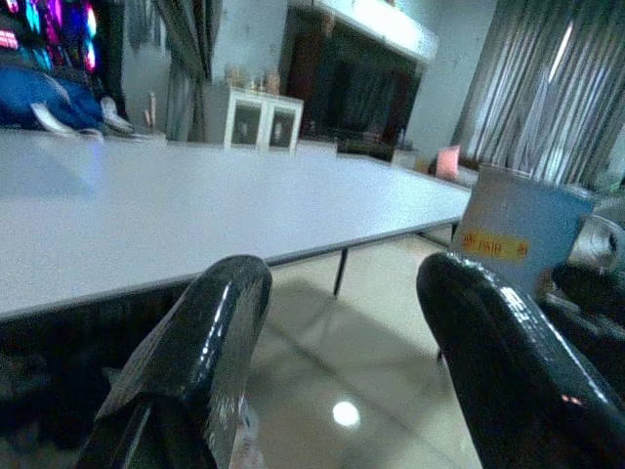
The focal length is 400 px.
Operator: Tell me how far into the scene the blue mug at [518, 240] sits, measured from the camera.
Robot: Around 272 millimeters.
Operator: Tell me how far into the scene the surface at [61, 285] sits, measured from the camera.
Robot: Around 354 millimeters.
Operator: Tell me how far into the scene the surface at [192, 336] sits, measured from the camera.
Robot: Around 65 millimeters.
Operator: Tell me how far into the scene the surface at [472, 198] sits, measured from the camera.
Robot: Around 294 millimeters.
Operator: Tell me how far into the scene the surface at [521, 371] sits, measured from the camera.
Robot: Around 62 millimeters.
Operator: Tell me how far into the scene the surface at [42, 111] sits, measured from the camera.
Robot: Around 940 millimeters.
